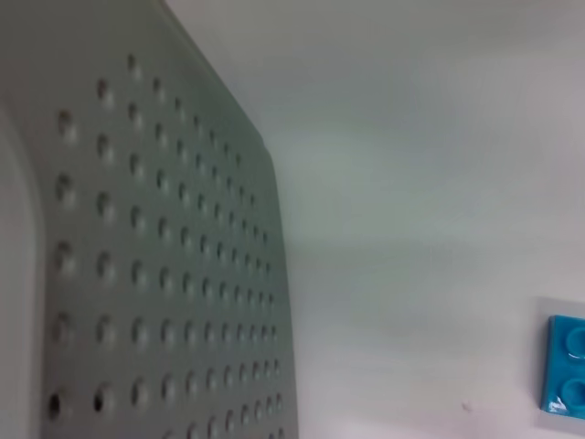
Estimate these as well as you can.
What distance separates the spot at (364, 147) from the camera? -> 22.1 cm from the camera.
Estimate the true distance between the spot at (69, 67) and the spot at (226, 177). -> 6.9 cm
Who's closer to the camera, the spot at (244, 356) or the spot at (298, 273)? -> The spot at (244, 356) is closer.
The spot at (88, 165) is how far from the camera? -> Estimated at 9.0 cm.
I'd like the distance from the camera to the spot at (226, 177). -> Its depth is about 15.4 cm.
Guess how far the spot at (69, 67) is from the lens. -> 8.9 cm or so.
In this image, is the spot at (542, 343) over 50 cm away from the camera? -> no
